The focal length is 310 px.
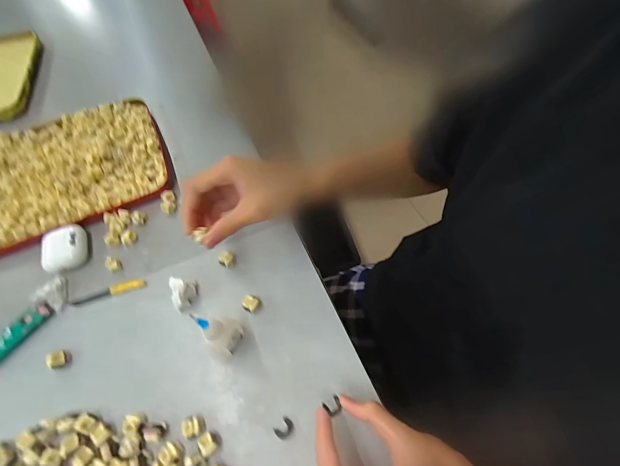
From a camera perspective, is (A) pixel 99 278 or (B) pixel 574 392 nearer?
(A) pixel 99 278

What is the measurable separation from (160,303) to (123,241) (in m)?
0.090

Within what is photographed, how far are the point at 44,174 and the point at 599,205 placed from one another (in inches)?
30.80

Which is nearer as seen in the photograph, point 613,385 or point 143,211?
point 143,211

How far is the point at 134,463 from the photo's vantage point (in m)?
0.254

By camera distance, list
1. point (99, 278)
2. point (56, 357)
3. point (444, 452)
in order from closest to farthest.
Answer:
point (444, 452)
point (56, 357)
point (99, 278)

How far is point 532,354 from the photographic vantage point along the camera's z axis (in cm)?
51.6

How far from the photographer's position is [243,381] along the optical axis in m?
0.295

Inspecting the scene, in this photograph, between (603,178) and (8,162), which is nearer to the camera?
(8,162)

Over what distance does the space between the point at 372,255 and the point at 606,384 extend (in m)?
0.555

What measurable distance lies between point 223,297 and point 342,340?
0.440 ft

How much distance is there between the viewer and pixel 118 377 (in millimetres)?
302

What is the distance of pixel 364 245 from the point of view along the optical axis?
3.150 feet

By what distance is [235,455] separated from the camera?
26.5cm

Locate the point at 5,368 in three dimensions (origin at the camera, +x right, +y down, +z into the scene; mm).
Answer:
(-292, 130, 300)

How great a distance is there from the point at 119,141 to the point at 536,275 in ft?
2.211

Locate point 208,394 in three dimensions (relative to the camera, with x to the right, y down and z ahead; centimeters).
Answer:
(-9.4, 15.0, 29.1)

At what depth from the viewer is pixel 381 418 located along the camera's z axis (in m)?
0.238

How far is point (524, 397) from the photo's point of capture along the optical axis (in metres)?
0.498

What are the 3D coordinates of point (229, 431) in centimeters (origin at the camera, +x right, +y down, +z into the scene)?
(-7.1, 17.3, 27.4)

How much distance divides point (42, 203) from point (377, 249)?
723mm

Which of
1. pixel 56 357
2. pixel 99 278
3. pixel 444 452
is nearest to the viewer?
pixel 444 452

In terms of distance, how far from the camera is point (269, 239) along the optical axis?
36.0cm
